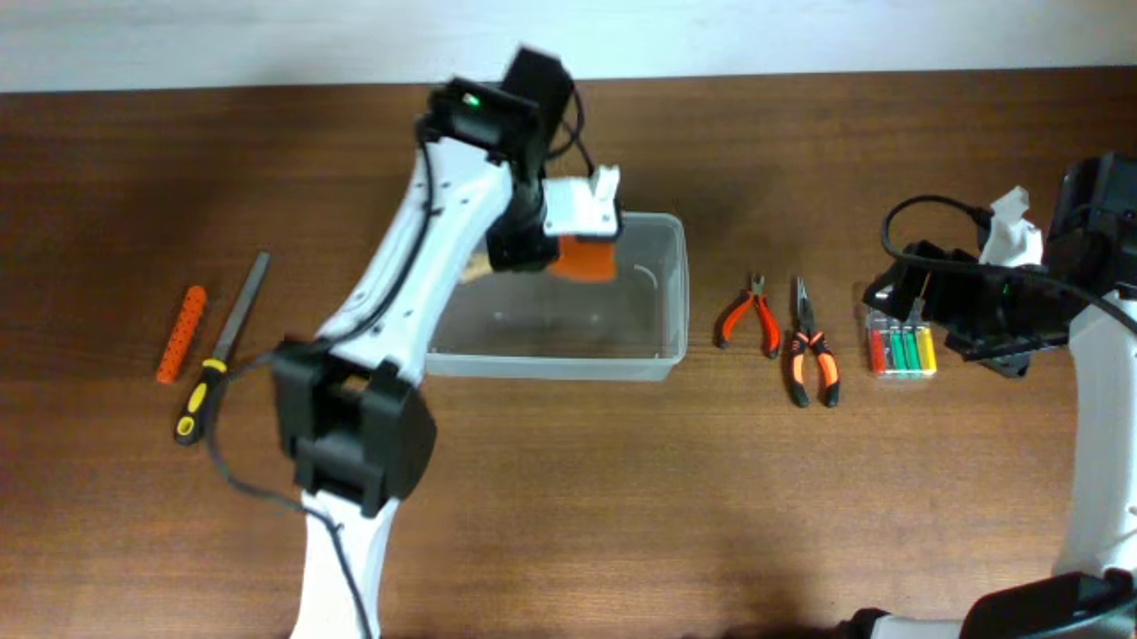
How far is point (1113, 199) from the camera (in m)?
0.557
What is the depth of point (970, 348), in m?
0.671
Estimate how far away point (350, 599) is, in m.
0.619
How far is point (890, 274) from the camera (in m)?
0.712
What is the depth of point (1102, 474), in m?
0.448
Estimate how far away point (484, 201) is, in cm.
57.2
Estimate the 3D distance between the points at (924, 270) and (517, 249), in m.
0.353
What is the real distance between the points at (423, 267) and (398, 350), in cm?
6.2
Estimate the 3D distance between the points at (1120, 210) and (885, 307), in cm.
17.7
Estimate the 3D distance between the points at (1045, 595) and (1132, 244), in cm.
22.3
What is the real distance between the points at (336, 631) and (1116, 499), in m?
0.537
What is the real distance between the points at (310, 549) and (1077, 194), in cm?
62.0
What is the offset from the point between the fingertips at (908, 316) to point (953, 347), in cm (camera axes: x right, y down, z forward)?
4.1, 2.8, -0.1
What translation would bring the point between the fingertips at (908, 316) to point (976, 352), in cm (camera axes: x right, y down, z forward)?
2.0, 3.0, -8.7
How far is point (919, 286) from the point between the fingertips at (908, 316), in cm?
9.5
